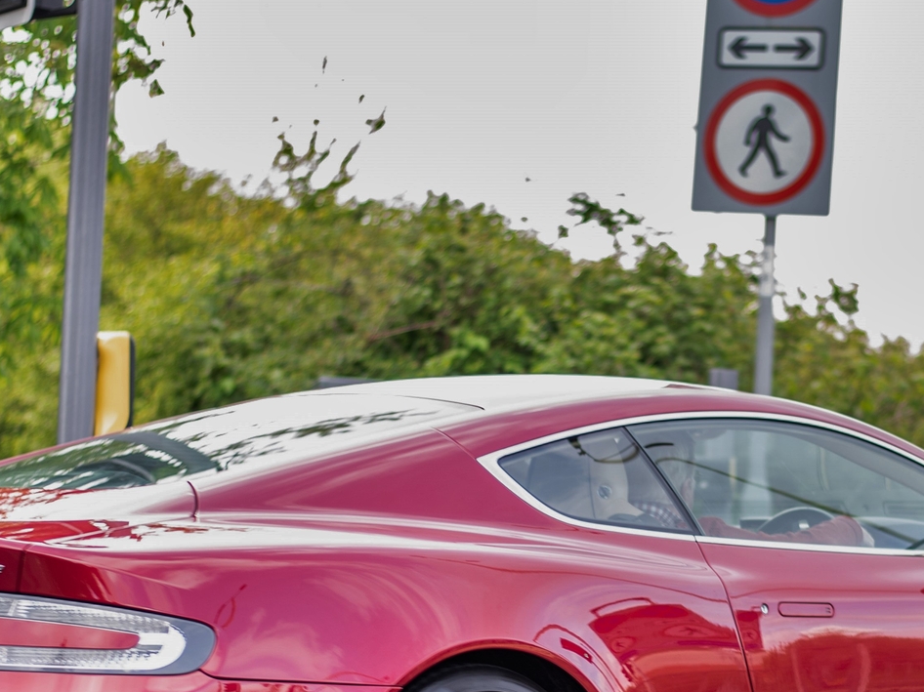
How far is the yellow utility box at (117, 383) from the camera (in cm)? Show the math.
Edges: (116, 331), (112, 433)
True size ≈ 38.7 cm
Size in the image = √((116 - 112)² + (433 - 331)²) = 102 px
Focal length ≈ 2380 px
Depth = focal length × true size / size in the image = 2380 × 38.7 / 102 = 903.0 cm
